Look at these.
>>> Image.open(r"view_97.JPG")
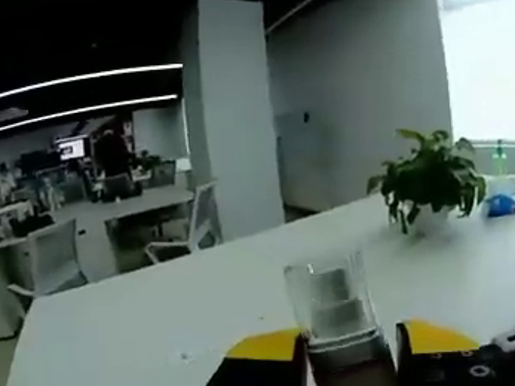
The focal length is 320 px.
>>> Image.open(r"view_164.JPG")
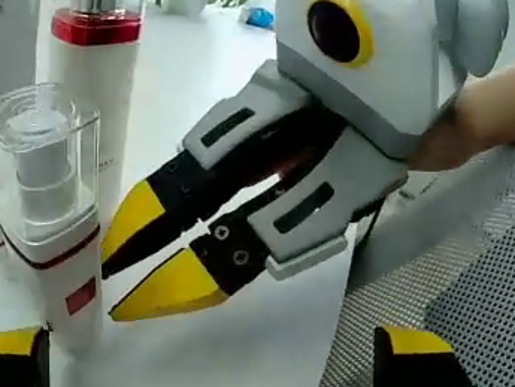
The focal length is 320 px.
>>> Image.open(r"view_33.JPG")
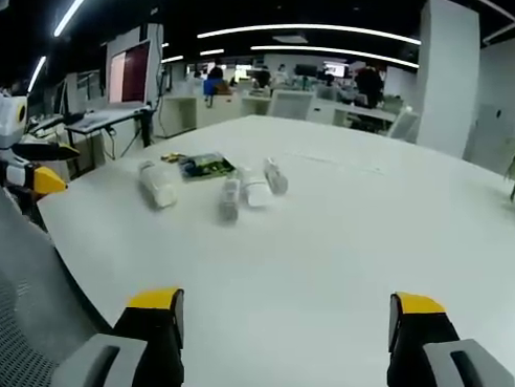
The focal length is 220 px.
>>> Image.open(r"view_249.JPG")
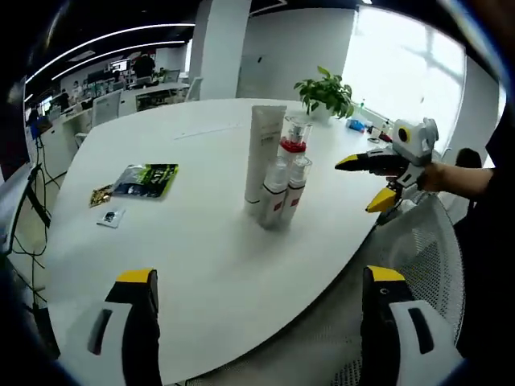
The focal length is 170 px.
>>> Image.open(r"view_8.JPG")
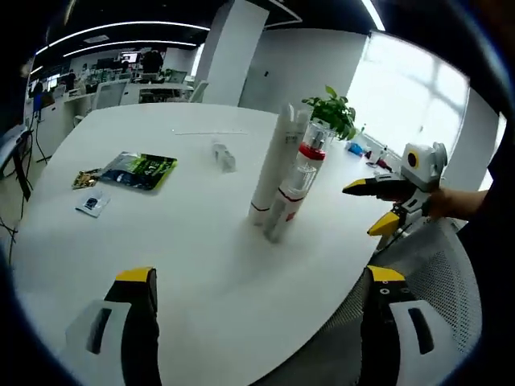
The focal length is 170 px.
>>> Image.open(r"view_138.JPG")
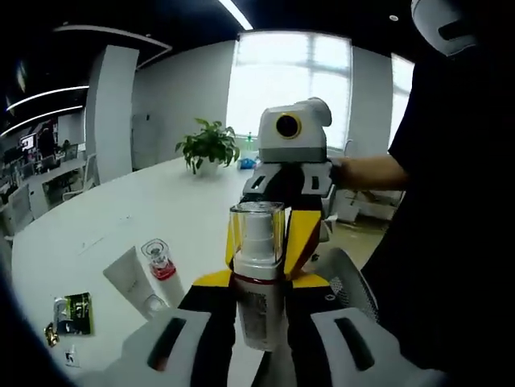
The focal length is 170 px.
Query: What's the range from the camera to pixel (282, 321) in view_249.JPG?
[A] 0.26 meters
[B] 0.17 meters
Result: [B] 0.17 meters
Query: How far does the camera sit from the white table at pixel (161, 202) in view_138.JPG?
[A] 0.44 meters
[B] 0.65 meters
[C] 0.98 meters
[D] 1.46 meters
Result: [B] 0.65 meters
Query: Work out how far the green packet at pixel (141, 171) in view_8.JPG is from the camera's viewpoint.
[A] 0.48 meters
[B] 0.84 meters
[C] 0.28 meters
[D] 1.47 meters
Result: [C] 0.28 meters
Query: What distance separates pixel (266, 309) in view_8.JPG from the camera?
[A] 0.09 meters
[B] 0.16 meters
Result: [B] 0.16 meters
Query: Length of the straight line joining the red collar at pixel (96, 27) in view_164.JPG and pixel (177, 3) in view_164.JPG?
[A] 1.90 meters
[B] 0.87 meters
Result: [B] 0.87 meters
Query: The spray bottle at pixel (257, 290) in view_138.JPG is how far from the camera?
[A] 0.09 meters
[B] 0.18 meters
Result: [A] 0.09 meters
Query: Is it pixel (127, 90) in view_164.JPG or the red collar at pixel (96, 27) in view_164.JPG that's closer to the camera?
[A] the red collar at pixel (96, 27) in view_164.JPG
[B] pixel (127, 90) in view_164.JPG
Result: [A] the red collar at pixel (96, 27) in view_164.JPG
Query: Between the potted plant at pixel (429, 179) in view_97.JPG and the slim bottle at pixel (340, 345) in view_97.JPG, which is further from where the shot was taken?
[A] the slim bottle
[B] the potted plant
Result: [B] the potted plant
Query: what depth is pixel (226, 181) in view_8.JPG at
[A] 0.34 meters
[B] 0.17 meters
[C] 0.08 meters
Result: [A] 0.34 meters
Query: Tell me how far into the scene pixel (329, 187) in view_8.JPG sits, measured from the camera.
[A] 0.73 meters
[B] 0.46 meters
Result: [B] 0.46 meters
